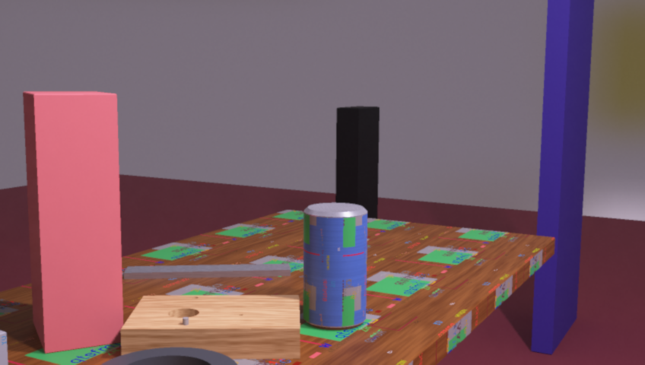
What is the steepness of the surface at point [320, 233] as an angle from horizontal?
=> About 90 deg.
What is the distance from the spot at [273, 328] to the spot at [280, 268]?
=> About 0.299m.
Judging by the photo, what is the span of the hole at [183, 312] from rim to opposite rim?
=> About 0.030m.
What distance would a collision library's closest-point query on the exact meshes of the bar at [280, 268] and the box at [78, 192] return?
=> About 0.143m.
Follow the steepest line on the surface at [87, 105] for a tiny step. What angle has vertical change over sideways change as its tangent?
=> About 90 deg.
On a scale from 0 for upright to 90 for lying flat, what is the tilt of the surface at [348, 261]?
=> About 0 deg.
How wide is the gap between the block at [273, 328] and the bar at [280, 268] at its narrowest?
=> About 0.177m.
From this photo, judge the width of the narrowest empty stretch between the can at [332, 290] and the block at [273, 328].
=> About 0.005m.
